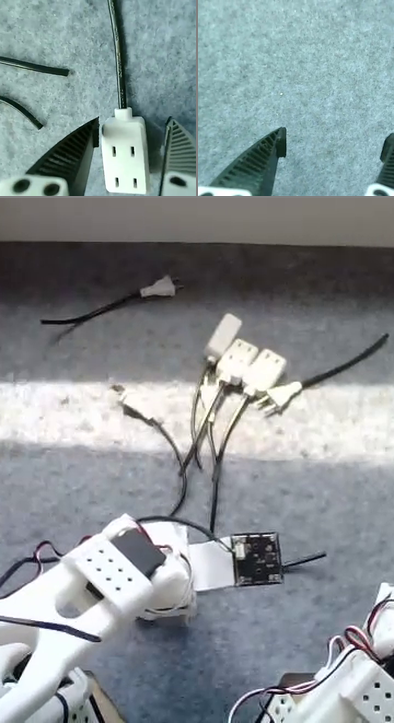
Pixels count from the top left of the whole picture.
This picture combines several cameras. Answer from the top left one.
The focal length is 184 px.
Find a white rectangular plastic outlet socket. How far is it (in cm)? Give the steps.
Location: (125, 159)
Endpoints: (102, 153), (147, 150)
Size in pixels = sqrt((147 - 102)^2 + (153 - 150)^2) = 45 px
Physical size: about 3.0 cm
Depth = focal length * physical size / size in pixels = 184 * 3.0 / 45 = 12.3 cm
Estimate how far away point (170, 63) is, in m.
0.12
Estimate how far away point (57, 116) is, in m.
0.14
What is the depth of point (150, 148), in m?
0.14
